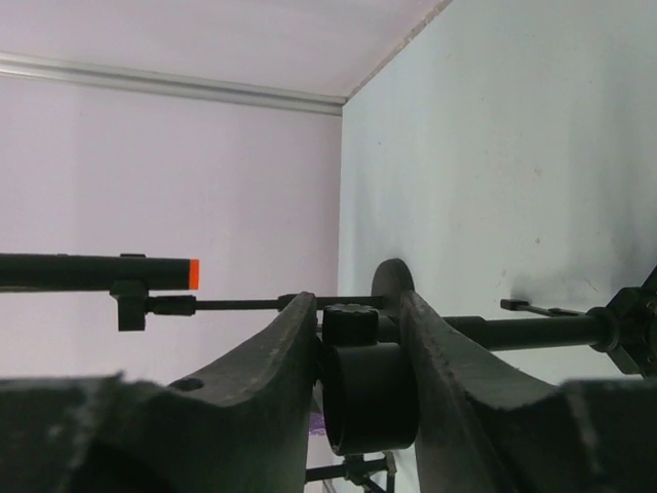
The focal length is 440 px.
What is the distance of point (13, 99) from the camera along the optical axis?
735mm

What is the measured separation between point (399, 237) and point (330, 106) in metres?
0.40

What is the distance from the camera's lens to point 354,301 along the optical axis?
1.774ft

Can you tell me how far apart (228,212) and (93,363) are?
338 mm

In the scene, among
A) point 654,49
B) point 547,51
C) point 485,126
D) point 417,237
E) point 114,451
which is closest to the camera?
point 114,451

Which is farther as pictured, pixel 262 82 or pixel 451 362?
pixel 262 82

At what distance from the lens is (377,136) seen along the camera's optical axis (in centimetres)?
64.3

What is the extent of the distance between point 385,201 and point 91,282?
361mm

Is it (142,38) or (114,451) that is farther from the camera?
(142,38)

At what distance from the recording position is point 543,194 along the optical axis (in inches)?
12.24

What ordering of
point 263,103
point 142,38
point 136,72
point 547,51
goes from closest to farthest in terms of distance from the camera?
point 547,51 → point 142,38 → point 136,72 → point 263,103

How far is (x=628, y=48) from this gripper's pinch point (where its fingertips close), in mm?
235

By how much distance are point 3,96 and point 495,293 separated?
797 mm

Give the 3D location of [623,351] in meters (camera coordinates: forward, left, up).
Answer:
(0.199, -0.141, -0.050)

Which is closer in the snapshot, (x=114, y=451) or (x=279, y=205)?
(x=114, y=451)

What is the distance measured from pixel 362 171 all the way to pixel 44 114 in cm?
52.3

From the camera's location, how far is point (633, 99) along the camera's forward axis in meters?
0.24

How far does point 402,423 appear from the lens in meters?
0.10

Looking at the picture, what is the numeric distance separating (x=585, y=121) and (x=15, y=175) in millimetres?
808

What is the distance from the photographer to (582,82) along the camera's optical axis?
0.28m

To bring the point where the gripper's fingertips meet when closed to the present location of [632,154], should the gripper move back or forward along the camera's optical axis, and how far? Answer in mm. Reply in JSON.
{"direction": "forward", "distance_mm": 93}

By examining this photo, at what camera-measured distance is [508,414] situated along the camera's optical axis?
4.6 cm

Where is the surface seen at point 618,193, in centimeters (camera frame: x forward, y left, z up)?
(25.0, -17.4, 3.2)

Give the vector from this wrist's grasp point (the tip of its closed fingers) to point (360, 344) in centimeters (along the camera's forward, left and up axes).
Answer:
(-2.4, 0.2, -1.0)

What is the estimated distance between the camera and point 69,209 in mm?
755

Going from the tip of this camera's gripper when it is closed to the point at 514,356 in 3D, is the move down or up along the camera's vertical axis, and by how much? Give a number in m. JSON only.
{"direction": "down", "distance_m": 0.069}

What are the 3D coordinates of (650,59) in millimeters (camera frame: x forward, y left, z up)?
(233, -181, 105)
